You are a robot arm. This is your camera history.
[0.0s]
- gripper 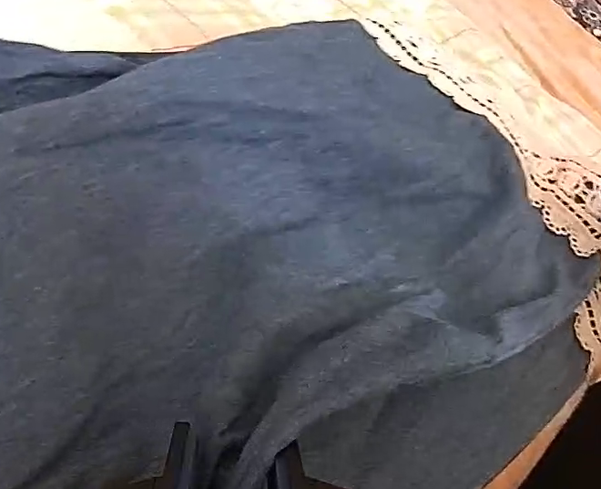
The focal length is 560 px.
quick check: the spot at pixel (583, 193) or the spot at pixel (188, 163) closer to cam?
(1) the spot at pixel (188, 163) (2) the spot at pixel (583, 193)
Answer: 1
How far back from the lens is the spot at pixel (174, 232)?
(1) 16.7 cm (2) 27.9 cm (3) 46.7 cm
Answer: 1
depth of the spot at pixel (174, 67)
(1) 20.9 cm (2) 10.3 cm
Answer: 1
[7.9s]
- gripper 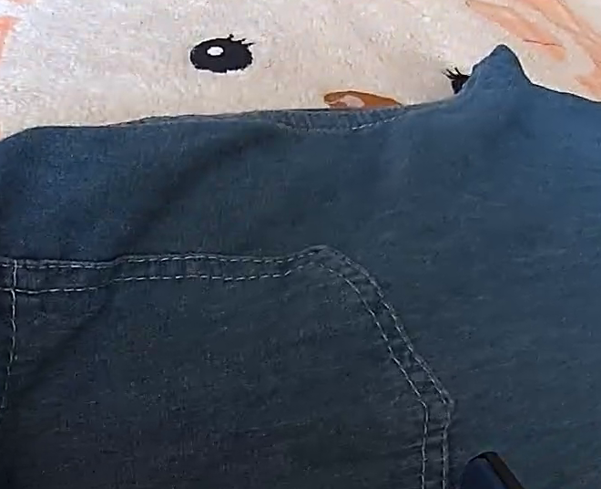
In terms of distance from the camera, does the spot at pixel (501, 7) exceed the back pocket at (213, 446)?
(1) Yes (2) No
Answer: 1
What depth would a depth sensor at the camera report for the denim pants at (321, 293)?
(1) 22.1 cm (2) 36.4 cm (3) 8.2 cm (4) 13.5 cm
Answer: 4
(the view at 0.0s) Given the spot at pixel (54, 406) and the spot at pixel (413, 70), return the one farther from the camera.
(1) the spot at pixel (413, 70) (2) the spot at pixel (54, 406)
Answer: 1
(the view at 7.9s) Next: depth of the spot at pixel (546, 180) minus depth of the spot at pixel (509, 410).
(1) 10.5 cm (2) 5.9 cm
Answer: 2
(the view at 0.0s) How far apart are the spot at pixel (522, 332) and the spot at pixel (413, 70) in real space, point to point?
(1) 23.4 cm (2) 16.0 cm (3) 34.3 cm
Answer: 2
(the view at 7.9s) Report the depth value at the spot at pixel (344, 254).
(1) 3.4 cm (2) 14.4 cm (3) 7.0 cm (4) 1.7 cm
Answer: 2
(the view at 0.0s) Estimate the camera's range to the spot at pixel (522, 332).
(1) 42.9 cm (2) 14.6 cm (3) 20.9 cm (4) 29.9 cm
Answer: 3
